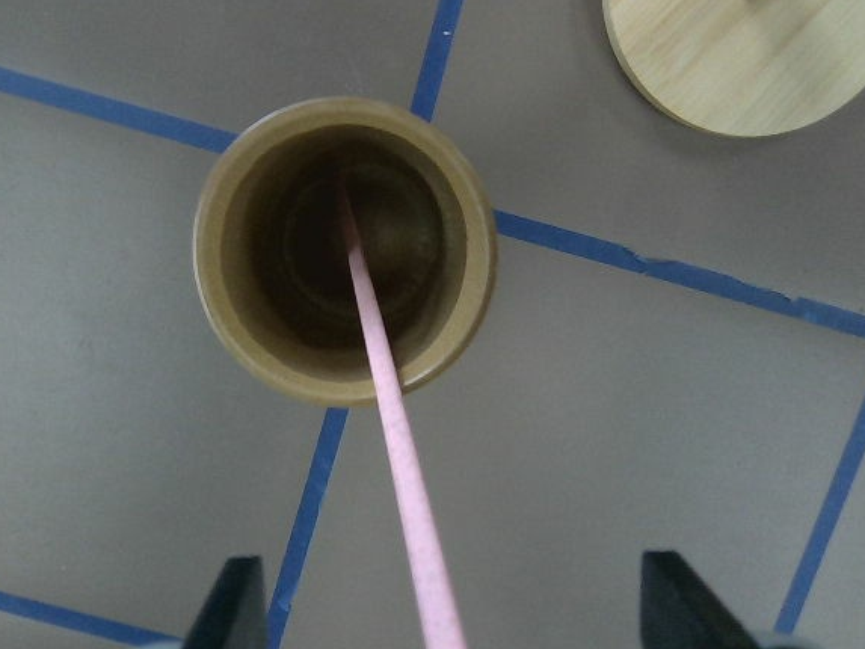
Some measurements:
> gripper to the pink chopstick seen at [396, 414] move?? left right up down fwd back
left by 1.2 cm / up by 3.3 cm / forward by 2.0 cm
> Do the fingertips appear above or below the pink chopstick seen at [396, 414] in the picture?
below
